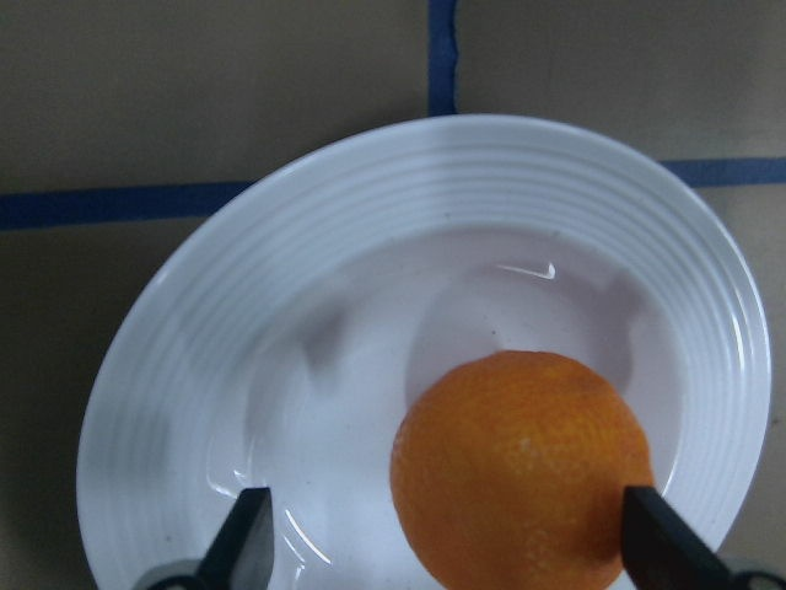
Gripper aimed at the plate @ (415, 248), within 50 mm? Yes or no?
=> No
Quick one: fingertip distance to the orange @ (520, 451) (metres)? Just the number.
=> 0.035
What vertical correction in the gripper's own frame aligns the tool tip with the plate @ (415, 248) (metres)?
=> 0.071 up
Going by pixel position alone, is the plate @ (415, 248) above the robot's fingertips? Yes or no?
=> Yes
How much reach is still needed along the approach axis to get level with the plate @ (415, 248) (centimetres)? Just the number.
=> 0.6
